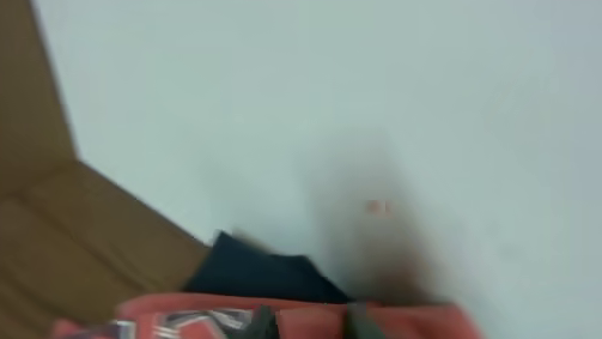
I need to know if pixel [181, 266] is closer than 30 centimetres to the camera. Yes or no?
no

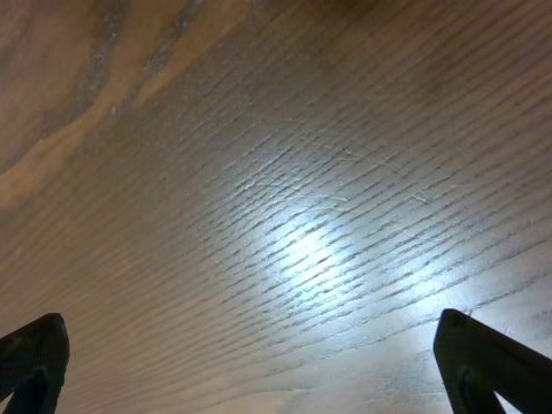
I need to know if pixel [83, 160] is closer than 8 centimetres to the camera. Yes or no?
no

